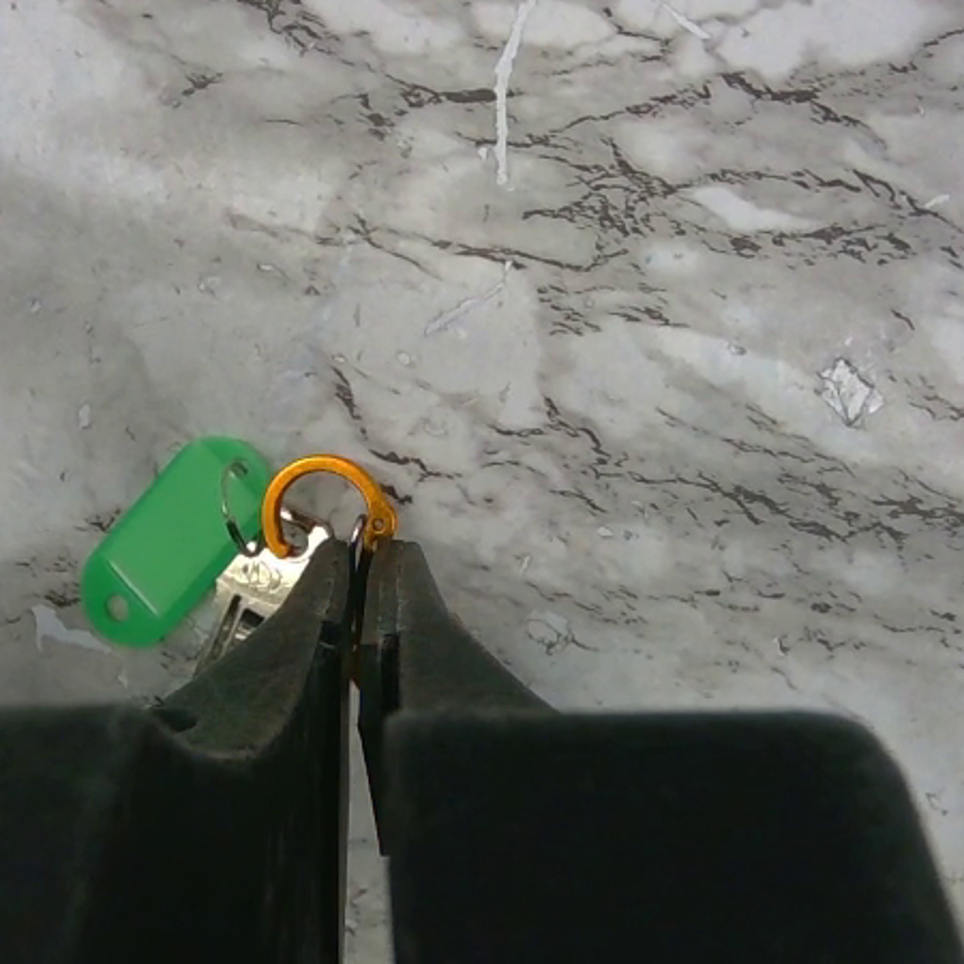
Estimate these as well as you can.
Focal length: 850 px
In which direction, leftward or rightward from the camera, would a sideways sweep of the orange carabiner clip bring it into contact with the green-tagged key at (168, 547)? Leftward
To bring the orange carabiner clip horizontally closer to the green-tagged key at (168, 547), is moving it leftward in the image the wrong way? No
